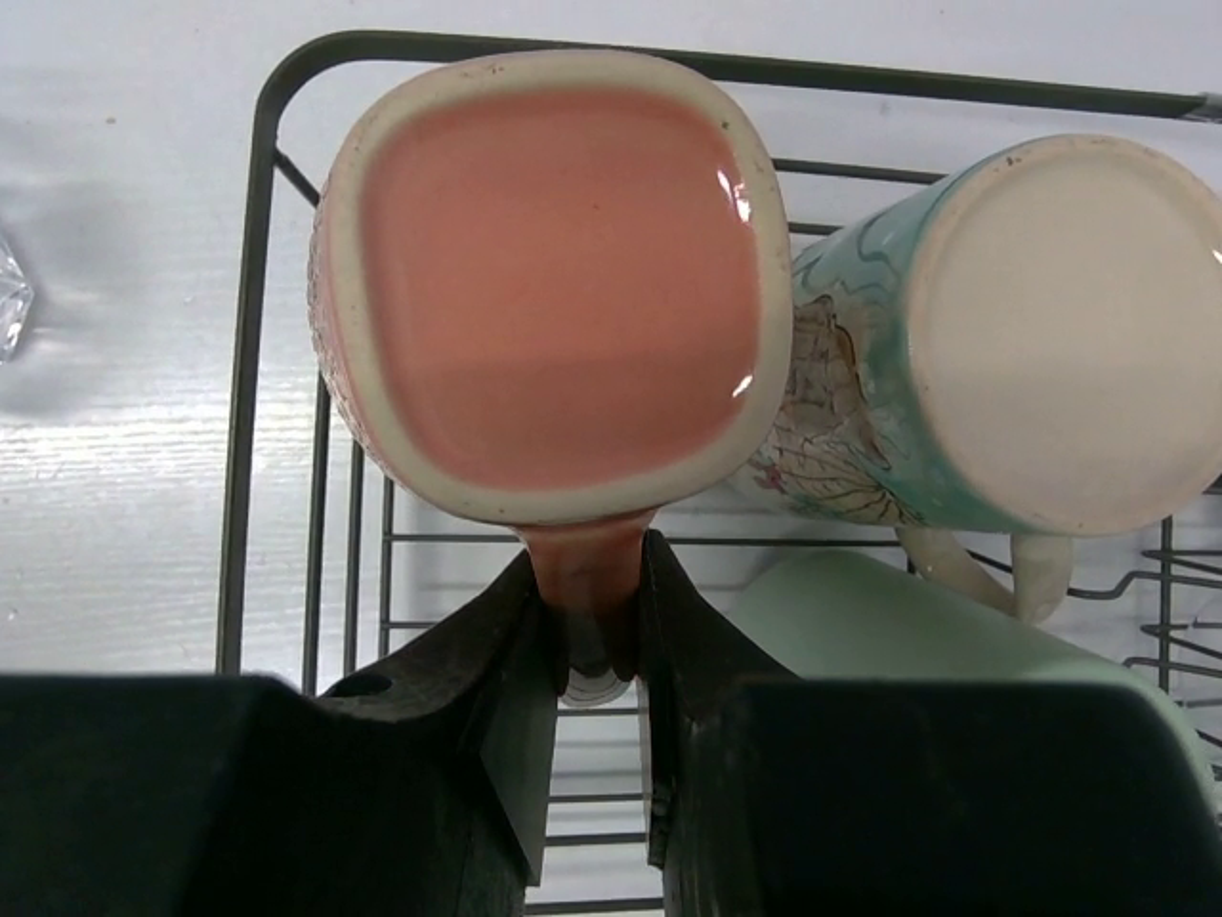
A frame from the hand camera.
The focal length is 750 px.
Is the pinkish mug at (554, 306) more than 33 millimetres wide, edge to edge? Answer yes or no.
yes
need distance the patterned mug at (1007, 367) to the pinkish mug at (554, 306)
roughly 88 millimetres
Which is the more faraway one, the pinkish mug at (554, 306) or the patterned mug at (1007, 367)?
the patterned mug
